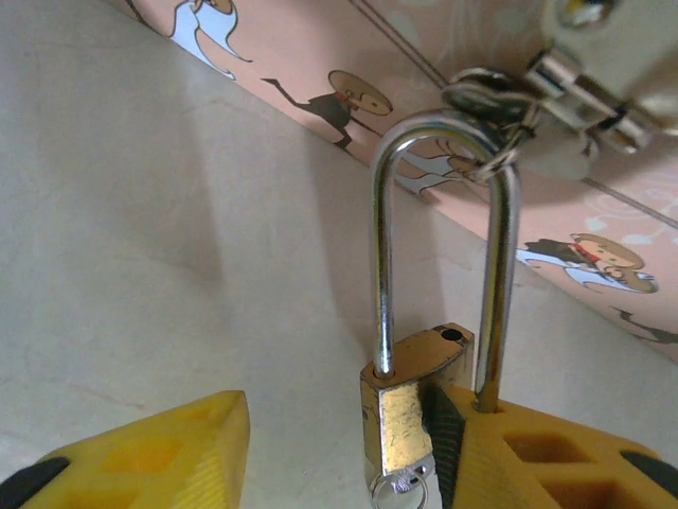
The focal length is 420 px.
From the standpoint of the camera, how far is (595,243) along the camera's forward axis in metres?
0.087

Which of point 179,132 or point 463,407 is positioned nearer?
point 463,407

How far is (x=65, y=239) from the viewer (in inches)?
3.77

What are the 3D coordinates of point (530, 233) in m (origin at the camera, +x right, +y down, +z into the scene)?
(0.047, -0.005, 0.098)

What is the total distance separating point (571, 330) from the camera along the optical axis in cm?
12.4

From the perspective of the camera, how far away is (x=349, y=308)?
110 mm

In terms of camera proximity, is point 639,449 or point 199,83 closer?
point 639,449

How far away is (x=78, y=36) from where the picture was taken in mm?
97

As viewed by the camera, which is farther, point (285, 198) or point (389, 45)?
point (285, 198)

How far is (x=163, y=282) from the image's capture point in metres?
0.100

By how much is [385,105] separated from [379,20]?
20mm

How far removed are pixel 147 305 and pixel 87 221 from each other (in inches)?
0.95

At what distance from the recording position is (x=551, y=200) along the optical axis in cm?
8.0

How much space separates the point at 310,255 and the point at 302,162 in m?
0.024

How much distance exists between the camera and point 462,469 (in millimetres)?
73

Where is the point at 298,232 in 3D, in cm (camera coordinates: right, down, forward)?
(-0.9, -0.6, 10.7)

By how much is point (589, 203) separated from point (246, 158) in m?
0.076
